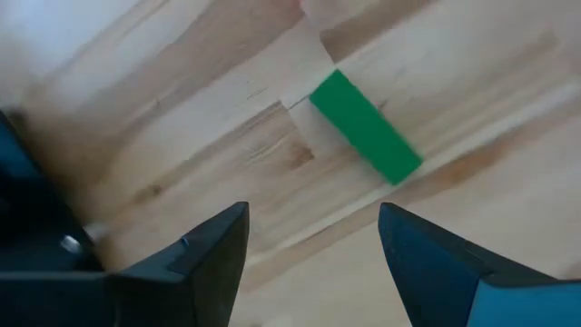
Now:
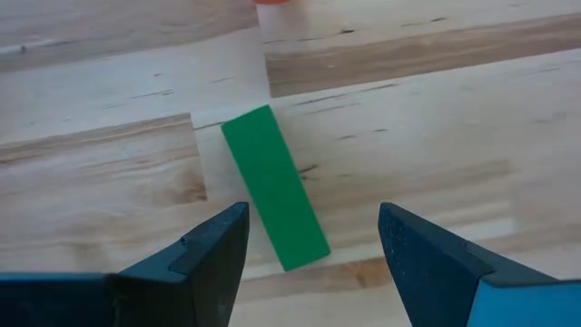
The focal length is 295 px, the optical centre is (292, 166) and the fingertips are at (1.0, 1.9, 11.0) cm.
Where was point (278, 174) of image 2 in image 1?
[364, 115]
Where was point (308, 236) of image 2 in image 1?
[402, 156]
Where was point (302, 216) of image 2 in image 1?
[393, 140]
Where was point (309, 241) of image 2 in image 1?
[403, 159]
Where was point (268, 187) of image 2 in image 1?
[360, 128]
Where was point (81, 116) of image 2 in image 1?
[208, 132]
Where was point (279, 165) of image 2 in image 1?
[362, 109]
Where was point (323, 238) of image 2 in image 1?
[414, 154]
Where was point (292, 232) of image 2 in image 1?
[390, 155]
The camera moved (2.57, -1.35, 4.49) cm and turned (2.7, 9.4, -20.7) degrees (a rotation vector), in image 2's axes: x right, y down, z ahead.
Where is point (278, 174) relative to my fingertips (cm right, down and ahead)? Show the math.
In image 1: (364, 115)
Lens distortion: small
Corrected for the turn = (364, 115) rotated by (-2.7, -9.4, 20.7) degrees = (325, 149)
Disparity in x = 325 − 278 = 47 px
Pixels from centre = 325 − 292 = 33 px
Depth = (focal length × move right − pixels from centre × move ahead) ÷ disparity = (295 × 2.57 − 33 × 4.49) ÷ 47 = (758.15 − 148.17) ÷ 47 = 609.98 ÷ 47 = 13.0 cm
Right of the camera = (x − centre x) × depth ÷ focal length = (278 − 292) × 13.0 ÷ 295 = -0.6 cm
Down from the camera = (y − centre y) × depth ÷ focal length = (174 − 166) × 13.0 ÷ 295 = 0.4 cm
Offset = (right, down, depth) − fingertips = (-0.6, 0.4, 13.0) − (1.0, 1.9, 11.0) = (-1.6, -1.5, 2.0) cm
Would the fingertips close on that exact spot? no
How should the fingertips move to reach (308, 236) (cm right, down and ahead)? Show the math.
In image 1: (402, 156)
Lens distortion: small
Corrected for the turn = (402, 156) rotated by (-2.7, -9.4, 20.7) degrees = (345, 199)
Disparity in x = 345 − 308 = 37 px
Pixels from centre = 345 − 292 = 53 px
Depth = (focal length × move right − pixels from centre × move ahead) ÷ disparity = (295 × 2.57 − 53 × 4.49) ÷ 37 = (758.15 − 237.97) ÷ 37 = 520.18 ÷ 37 = 14.1 cm
Right of the camera = (x − centre x) × depth ÷ focal length = (308 − 292) × 14.1 ÷ 295 = 0.8 cm
Down from the camera = (y − centre y) × depth ÷ focal length = (236 − 166) × 14.1 ÷ 295 = 3.3 cm
Offset = (right, down, depth) − fingertips = (0.8, 3.3, 14.1) − (1.0, 1.9, 11.0) = (-0.2, 1.4, 3.1) cm
Would the fingertips close on that exact spot? no
